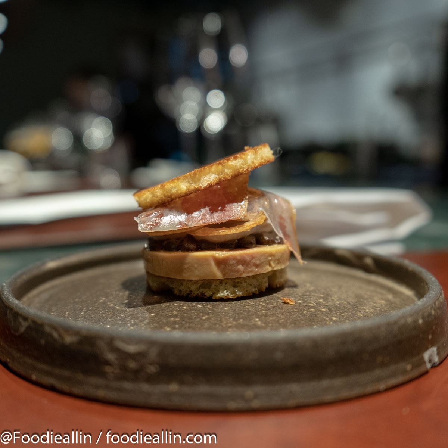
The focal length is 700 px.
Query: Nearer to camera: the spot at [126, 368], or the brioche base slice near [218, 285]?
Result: For the spot at [126, 368] versus the brioche base slice near [218, 285], closer to the camera is the spot at [126, 368].
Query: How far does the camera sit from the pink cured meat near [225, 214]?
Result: Seen from the camera, the pink cured meat near [225, 214] lies at a depth of 241mm.
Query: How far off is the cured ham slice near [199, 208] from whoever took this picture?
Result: The camera is separated from the cured ham slice near [199, 208] by 243mm.
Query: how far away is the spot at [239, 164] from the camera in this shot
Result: In camera coordinates, the spot at [239, 164] has a depth of 237mm.
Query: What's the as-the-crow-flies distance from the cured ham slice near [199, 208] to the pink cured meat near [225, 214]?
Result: As the crow flies, the cured ham slice near [199, 208] to the pink cured meat near [225, 214] is 9mm.
